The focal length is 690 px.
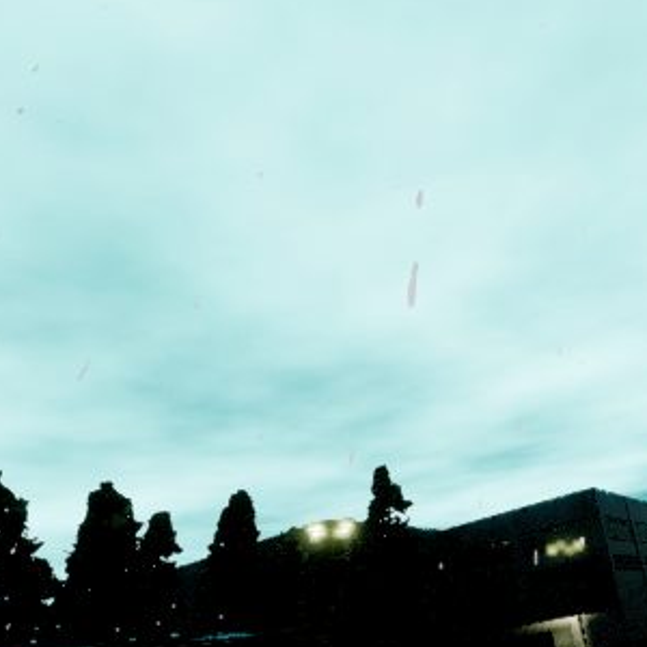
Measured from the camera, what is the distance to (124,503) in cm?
4697

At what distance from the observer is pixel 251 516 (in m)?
46.4

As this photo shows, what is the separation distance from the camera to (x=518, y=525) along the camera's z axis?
60226 mm

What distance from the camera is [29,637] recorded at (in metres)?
14.1

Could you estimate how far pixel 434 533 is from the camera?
6484cm

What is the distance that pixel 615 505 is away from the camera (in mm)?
59233
